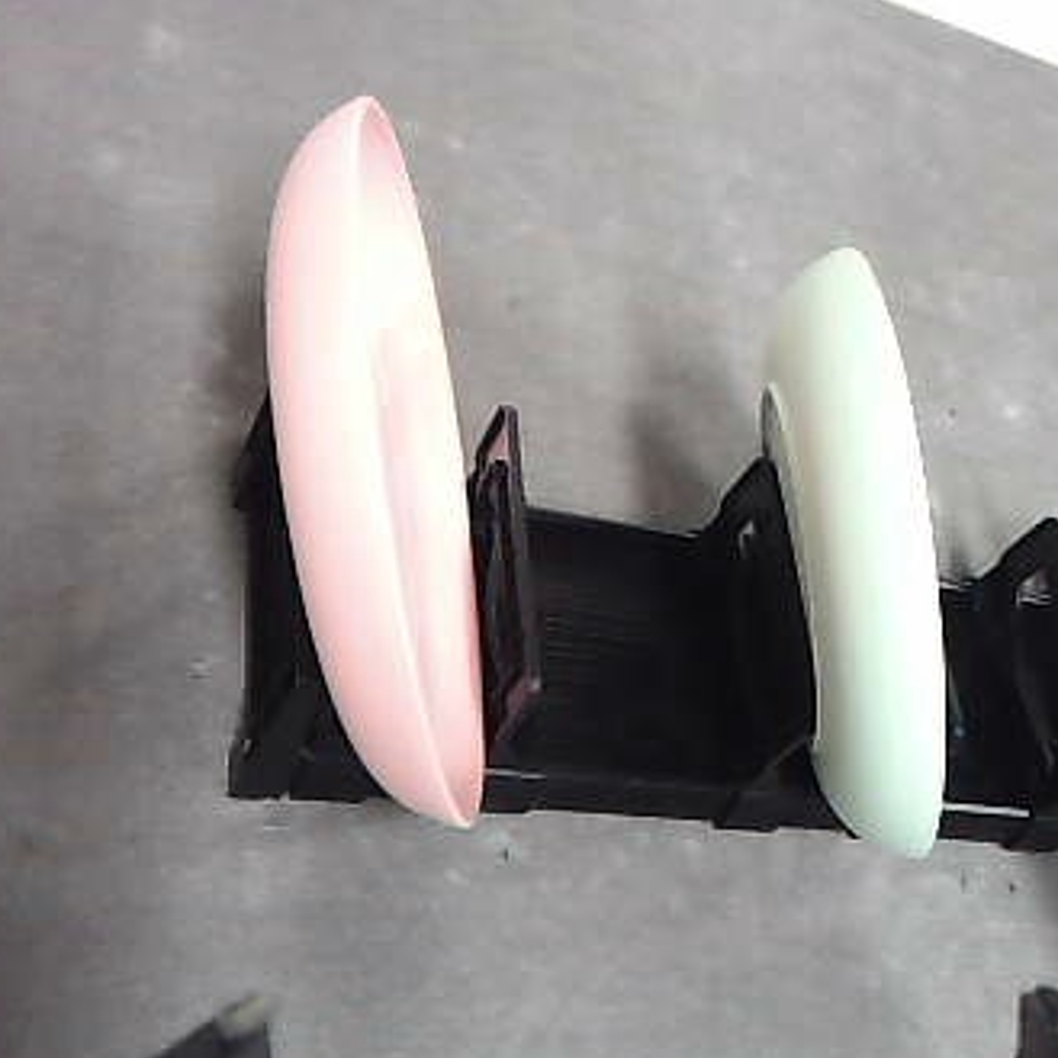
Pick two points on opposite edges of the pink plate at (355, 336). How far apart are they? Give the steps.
Physical size ~ 17.1 cm
Opposite edges: (332, 114), (409, 804)
Size in pixels = sqrt((409 - 332)**2 + (804 - 114)**2) = 694 px
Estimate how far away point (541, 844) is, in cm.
49.1
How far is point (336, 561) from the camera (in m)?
0.323
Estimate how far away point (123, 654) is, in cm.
45.5
